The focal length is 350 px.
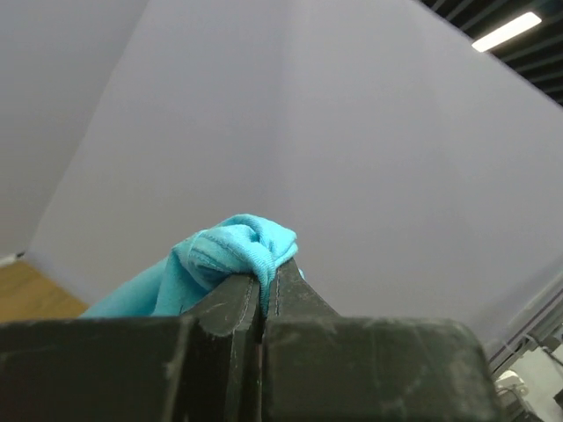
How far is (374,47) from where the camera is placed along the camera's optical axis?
68.1 centimetres

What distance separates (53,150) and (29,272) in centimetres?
30.7

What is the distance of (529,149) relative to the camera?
2.271 feet

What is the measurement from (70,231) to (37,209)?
8.5cm

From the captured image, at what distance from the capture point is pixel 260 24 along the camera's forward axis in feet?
2.271

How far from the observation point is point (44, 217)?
0.831 meters

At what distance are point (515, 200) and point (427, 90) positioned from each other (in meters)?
0.296

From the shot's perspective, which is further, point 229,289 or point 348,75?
point 348,75

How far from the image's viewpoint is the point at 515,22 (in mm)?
3154

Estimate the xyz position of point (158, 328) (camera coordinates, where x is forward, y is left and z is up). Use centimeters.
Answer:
(3.3, 1.2, -1.1)

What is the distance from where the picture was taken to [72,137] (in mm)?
746

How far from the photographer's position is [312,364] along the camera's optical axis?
31mm

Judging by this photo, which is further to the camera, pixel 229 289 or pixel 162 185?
pixel 162 185

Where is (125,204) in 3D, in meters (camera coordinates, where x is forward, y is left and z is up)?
(0.803, 0.372, 0.027)

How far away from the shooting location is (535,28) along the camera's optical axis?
3077mm

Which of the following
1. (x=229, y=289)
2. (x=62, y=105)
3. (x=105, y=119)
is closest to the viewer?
(x=229, y=289)

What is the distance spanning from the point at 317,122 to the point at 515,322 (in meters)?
0.626

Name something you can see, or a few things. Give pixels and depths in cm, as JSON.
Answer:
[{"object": "cloth", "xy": [230, 255], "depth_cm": 11.0}]
